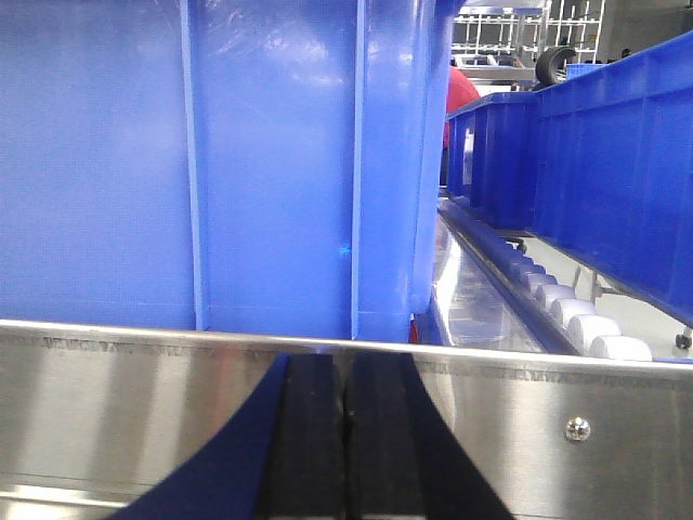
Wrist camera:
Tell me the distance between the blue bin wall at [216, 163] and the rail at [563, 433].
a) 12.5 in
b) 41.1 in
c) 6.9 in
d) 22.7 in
c) 6.9 in
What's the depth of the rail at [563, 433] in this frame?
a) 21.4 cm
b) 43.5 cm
a) 21.4 cm
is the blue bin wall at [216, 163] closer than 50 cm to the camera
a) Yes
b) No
a) Yes
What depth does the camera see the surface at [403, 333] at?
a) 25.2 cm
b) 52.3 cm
a) 25.2 cm
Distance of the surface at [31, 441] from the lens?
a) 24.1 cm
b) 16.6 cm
a) 24.1 cm
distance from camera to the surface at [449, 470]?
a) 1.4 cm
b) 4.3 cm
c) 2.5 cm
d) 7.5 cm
d) 7.5 cm
